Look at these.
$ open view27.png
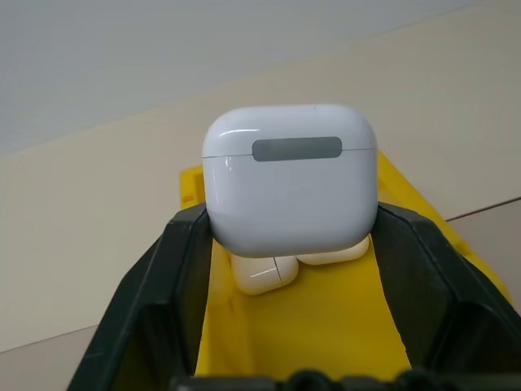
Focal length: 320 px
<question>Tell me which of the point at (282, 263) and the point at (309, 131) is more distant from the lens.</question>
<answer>The point at (282, 263) is further.</answer>
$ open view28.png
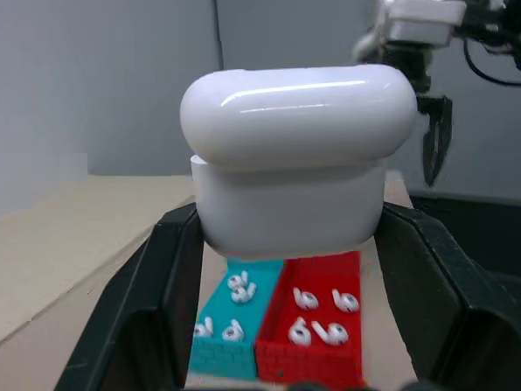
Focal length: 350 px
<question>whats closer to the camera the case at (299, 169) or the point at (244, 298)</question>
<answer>The case at (299, 169).</answer>
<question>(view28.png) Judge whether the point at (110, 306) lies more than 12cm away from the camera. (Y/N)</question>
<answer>N</answer>
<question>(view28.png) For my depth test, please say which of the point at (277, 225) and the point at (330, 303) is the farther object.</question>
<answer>The point at (330, 303) is deeper.</answer>
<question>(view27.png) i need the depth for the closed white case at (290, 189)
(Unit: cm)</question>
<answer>Depth: 8.6cm.</answer>
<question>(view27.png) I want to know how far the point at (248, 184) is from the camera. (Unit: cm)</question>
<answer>It's roughly 8.5cm from the lens.</answer>
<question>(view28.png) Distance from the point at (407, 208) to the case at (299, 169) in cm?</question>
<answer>2.8cm</answer>
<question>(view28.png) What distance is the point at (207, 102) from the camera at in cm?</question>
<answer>I'd estimate 6.9cm.</answer>
